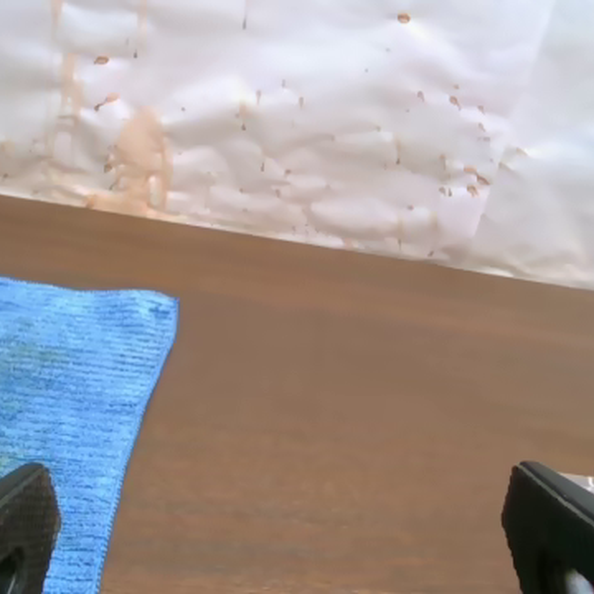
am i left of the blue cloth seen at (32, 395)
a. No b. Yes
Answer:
a. No
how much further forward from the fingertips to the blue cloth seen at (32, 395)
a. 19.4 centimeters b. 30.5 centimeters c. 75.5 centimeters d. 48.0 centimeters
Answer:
a. 19.4 centimeters
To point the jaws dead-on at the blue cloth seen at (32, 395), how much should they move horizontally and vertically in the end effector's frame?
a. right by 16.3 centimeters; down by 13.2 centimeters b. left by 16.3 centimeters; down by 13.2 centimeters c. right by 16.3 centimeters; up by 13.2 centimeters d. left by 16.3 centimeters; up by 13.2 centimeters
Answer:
b. left by 16.3 centimeters; down by 13.2 centimeters
